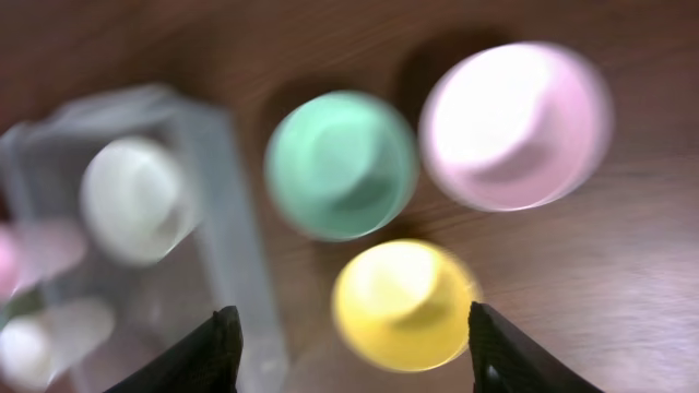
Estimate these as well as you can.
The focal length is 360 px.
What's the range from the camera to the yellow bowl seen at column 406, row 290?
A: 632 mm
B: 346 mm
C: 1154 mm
B
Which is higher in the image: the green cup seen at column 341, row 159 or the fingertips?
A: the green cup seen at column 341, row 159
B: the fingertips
A
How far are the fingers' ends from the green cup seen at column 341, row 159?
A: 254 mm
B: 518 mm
A
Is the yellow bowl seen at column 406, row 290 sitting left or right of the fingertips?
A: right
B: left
A
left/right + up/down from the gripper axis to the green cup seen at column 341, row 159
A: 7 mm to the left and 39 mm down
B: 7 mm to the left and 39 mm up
A
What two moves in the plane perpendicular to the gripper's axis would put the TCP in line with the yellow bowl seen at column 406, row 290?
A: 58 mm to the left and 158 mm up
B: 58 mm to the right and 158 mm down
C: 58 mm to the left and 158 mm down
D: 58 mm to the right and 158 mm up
B
